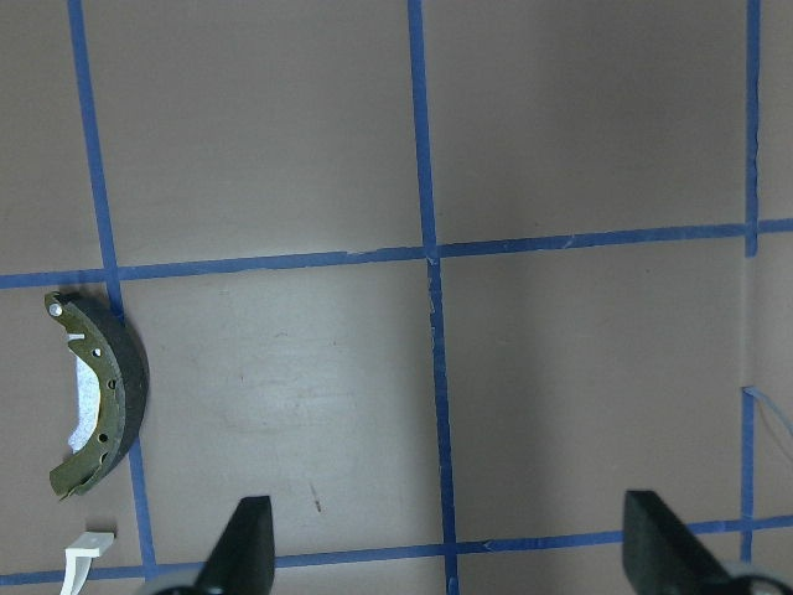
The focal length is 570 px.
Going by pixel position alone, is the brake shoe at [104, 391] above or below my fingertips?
The brake shoe at [104, 391] appears above the fingertips in the frame.
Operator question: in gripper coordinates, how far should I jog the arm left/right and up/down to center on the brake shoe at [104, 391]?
Shift 23.1 centimetres left and 3.9 centimetres down.
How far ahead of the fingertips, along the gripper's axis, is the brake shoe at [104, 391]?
About 25.6 centimetres along the axis.
